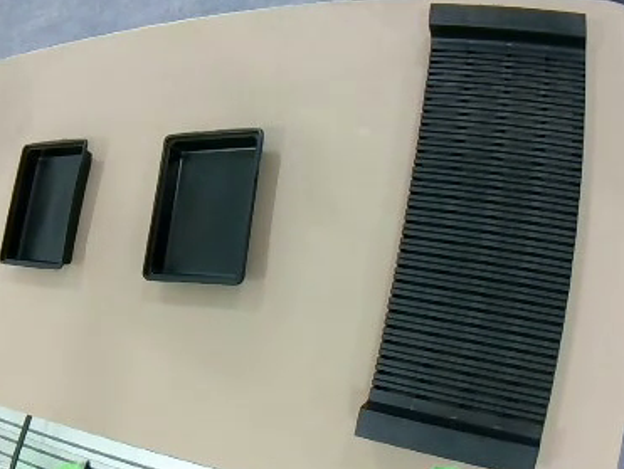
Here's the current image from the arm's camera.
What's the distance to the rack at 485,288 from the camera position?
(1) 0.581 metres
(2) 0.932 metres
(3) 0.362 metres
1
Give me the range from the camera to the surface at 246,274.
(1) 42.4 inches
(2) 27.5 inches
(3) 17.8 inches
2
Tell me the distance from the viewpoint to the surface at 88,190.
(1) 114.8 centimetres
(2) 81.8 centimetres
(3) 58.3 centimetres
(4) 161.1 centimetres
2
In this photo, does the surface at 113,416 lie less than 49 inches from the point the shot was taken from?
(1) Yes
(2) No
1
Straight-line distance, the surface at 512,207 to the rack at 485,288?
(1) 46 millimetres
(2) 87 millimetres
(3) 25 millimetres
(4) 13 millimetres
2
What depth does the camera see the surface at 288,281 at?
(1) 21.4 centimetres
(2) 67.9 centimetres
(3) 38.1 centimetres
2
